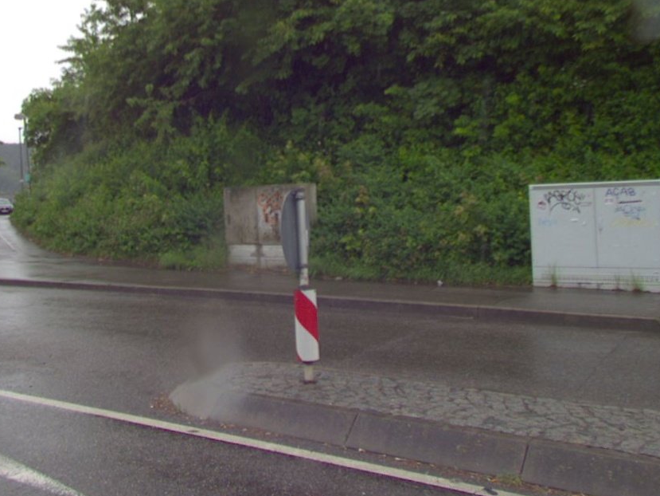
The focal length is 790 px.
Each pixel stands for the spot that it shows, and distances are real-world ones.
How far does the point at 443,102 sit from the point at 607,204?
4.22m

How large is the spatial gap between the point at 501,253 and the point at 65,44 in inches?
669

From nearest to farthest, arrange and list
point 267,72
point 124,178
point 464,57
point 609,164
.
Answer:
point 609,164, point 464,57, point 267,72, point 124,178

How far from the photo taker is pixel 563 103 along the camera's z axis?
16151 millimetres

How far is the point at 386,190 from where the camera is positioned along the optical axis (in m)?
14.8

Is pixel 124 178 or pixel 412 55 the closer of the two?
pixel 412 55

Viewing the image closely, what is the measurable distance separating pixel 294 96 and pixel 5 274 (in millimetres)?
7465

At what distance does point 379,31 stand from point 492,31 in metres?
2.11

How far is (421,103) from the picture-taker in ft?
51.4

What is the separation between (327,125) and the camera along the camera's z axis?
1734cm

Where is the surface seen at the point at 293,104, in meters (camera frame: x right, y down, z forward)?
(-0.84, -3.16, 18.00)

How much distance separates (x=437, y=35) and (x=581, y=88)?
9.05 ft

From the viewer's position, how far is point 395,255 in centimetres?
1392

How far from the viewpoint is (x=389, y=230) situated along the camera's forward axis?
1398cm

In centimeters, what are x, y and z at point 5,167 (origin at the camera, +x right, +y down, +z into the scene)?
(-1949, -465, 4534)

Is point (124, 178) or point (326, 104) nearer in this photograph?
point (326, 104)

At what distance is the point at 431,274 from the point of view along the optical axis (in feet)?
44.7

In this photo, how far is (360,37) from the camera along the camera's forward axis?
1617 cm

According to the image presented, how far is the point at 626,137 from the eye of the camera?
15.8 metres

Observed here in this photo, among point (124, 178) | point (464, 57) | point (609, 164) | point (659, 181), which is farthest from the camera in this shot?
point (124, 178)

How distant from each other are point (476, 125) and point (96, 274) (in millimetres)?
7786

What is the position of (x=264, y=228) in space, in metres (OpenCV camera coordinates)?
(-1.26, -0.36, 15.30)
